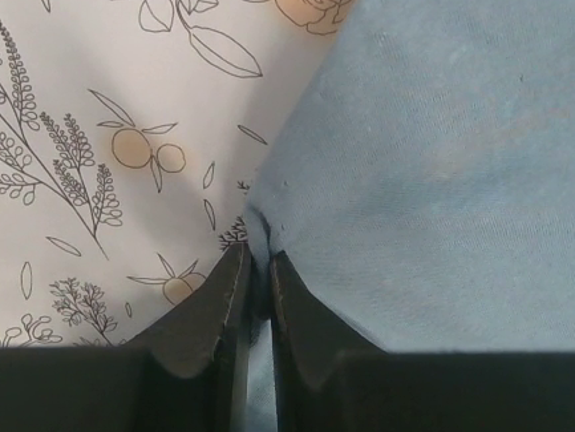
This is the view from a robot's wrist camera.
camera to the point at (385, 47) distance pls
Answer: 12.7cm, roughly.
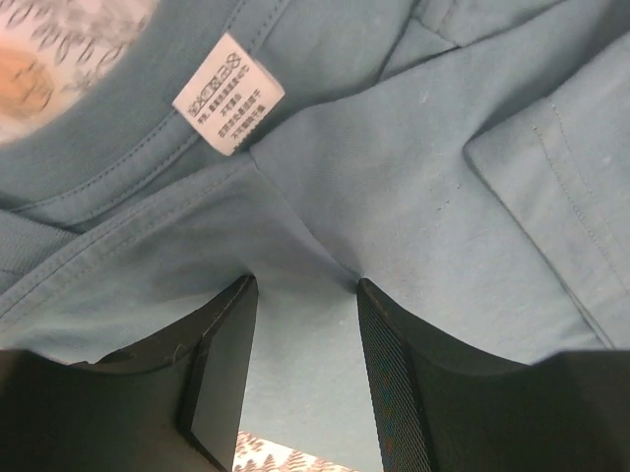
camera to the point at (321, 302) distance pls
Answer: 15.5cm, roughly.
